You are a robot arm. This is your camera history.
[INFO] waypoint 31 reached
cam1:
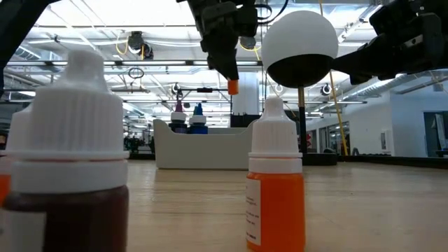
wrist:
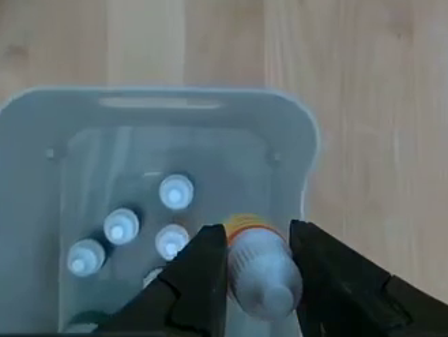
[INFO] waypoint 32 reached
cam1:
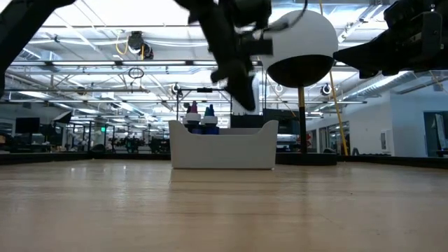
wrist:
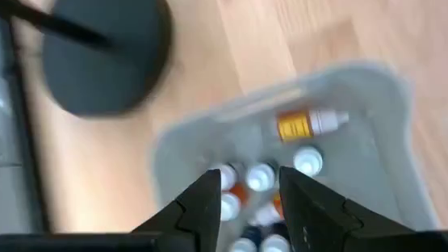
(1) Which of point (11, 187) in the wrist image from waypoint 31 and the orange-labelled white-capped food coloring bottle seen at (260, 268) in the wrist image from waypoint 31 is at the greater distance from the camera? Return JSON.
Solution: {"result": "point (11, 187) in the wrist image from waypoint 31"}
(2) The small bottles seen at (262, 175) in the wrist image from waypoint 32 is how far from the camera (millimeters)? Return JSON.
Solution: {"result_mm": 184}
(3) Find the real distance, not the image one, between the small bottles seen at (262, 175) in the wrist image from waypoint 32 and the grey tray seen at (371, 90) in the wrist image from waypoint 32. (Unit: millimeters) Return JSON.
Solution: {"result_mm": 93}
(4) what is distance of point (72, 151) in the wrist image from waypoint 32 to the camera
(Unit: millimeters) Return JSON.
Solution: {"result_mm": 267}
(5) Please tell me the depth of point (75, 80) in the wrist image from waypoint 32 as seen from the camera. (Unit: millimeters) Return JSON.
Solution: {"result_mm": 229}
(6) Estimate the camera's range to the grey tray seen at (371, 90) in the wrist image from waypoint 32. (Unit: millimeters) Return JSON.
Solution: {"result_mm": 171}
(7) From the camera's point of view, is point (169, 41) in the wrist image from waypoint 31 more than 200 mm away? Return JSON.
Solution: {"result": true}
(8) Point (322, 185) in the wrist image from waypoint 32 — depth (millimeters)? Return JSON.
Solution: {"result_mm": 84}
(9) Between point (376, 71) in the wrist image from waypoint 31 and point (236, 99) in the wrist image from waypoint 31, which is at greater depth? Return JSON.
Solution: {"result": "point (376, 71) in the wrist image from waypoint 31"}
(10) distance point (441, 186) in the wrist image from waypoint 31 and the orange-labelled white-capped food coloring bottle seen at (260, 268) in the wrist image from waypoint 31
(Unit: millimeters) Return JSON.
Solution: {"result_mm": 217}
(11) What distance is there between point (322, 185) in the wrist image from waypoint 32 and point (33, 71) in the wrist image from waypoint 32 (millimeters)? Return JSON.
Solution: {"result_mm": 325}
